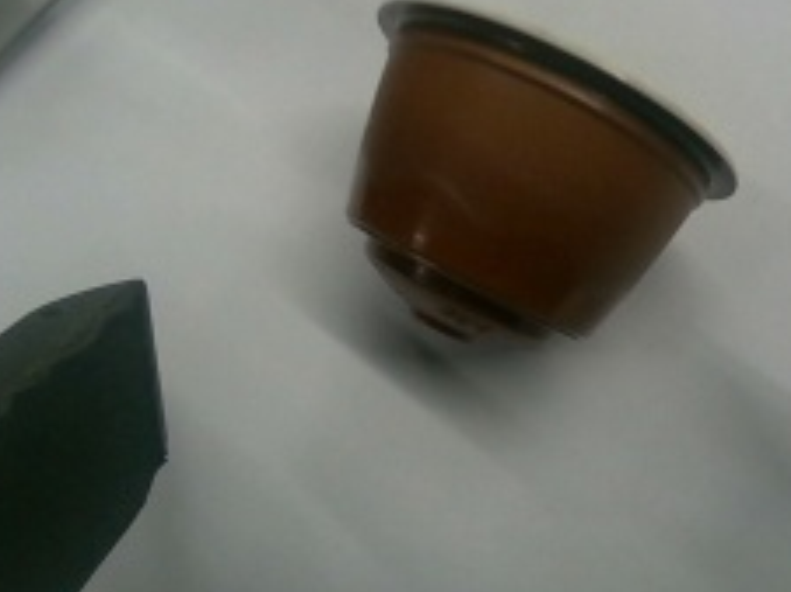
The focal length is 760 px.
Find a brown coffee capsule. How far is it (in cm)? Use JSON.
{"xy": [519, 169], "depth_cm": 8.7}
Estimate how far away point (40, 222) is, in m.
0.13
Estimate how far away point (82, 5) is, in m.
0.15
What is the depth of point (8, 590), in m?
0.06
